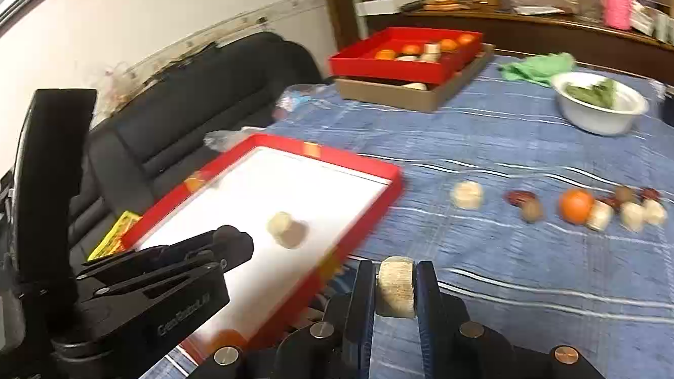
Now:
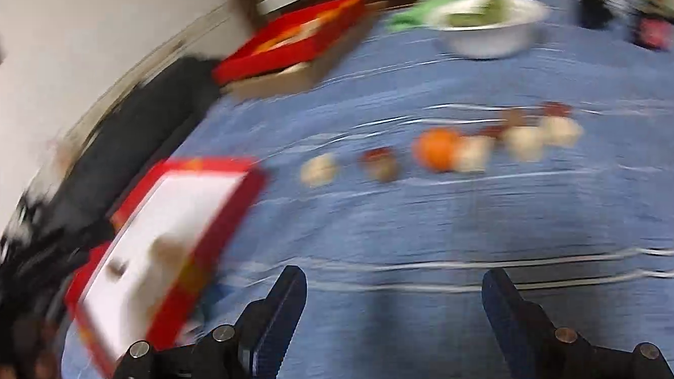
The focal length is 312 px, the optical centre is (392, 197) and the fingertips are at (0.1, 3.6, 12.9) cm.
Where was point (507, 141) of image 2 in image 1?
[622, 212]
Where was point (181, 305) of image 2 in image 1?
[310, 292]
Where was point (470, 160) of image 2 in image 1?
[598, 220]
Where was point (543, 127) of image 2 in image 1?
[645, 207]
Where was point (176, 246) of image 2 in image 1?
[302, 229]
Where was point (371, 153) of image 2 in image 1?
[520, 194]
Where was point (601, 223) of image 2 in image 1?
out of view
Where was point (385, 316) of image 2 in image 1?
[541, 328]
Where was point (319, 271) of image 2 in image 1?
[480, 284]
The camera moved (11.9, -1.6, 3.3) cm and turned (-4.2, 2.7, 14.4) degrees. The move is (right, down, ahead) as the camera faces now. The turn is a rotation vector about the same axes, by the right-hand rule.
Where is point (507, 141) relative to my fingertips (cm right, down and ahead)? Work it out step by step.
Same point in image 1: (622, 212)
Lens distortion: too large to triangulate
Depth by eye ≈ 22.0 cm
Right of the camera ≈ 8.6 cm
Down from the camera ≈ -4.1 cm
Offset = (right, down, depth) - fingertips = (8.6, -4.1, 22.0) - (0.1, 3.6, 12.9) = (8.5, -7.7, 9.1) cm
Would the fingertips close on that exact spot? no
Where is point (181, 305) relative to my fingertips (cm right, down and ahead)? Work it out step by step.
Same point in image 1: (310, 292)
Lens distortion: too large to triangulate
Depth by eye ≈ 20.4 cm
Right of the camera ≈ -17.6 cm
Down from the camera ≈ 9.1 cm
Offset = (right, down, depth) - fingertips = (-17.6, 9.1, 20.4) - (0.1, 3.6, 12.9) = (-17.7, 5.5, 7.5) cm
Would the fingertips close on that exact spot? no
